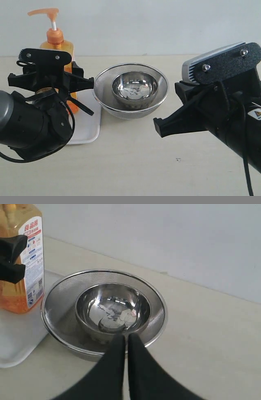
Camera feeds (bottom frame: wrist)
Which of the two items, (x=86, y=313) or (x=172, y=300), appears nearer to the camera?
(x=86, y=313)

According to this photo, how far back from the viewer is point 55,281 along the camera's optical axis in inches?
20.06

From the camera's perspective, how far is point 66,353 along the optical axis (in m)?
0.37

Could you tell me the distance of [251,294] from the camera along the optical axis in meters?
0.56

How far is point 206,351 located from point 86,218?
0.48m

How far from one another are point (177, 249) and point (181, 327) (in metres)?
0.22

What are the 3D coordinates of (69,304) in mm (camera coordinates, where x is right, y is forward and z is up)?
(-124, 411, -25)

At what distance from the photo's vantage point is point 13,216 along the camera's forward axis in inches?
11.97

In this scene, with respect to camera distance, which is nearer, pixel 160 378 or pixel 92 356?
pixel 160 378

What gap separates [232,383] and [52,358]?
32.1 centimetres

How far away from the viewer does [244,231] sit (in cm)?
47.0

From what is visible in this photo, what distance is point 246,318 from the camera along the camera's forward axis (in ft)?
1.66

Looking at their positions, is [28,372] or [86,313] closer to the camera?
[28,372]

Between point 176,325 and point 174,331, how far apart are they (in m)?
0.02

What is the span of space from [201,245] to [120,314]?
287 millimetres

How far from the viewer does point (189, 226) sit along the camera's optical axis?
505mm

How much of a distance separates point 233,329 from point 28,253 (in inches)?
18.07

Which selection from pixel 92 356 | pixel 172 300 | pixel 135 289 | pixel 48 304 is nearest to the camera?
pixel 92 356

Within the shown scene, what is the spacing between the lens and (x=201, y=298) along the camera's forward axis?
1.819ft

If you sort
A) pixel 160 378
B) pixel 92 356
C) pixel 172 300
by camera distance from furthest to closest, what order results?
pixel 172 300 > pixel 92 356 > pixel 160 378

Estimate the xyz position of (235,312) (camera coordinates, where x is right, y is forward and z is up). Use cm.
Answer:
(27.1, 52.1, -5.1)

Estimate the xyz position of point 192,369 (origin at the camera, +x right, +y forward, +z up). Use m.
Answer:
(0.114, 0.373, -0.141)

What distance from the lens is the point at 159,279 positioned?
59.7cm
